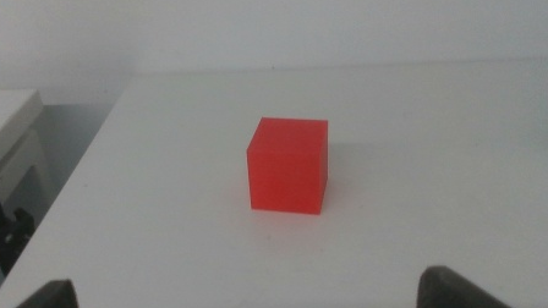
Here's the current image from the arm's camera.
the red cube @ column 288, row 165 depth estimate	374 millimetres.
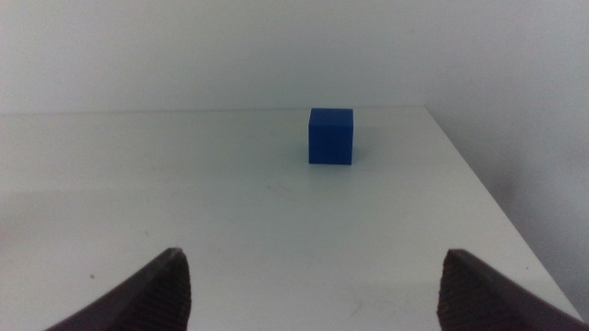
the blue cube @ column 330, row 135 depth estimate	469 millimetres.
